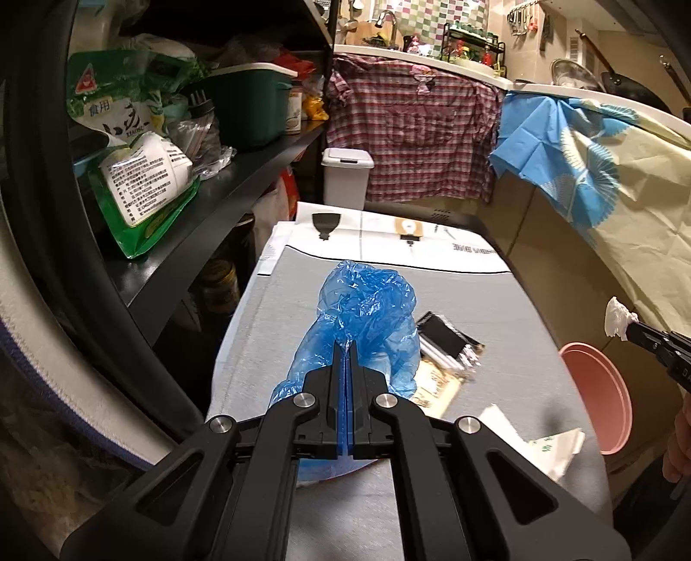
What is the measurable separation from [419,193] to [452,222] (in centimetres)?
28.4

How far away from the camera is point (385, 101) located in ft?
3.041

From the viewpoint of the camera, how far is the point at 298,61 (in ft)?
1.827

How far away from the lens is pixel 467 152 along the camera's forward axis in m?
1.024

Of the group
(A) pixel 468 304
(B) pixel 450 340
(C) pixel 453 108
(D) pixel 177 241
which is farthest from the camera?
(C) pixel 453 108

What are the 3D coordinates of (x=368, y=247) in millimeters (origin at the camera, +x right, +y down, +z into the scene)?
(40, -60, 476)

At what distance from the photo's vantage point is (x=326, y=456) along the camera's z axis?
6.4 centimetres

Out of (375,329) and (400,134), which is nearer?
(375,329)

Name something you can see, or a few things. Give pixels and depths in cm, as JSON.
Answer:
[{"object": "blue plastic bag", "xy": [367, 311], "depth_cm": 12.7}]

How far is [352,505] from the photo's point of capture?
165mm

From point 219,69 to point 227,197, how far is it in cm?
28.9

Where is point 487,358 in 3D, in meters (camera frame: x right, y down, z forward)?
(0.186, 0.101, 0.303)

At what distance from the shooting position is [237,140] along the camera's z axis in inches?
15.49

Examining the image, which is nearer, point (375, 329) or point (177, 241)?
point (375, 329)

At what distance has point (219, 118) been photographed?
1.167 feet

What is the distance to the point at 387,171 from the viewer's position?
3.659ft

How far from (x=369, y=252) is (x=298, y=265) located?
134 millimetres

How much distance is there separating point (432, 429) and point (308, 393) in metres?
0.041
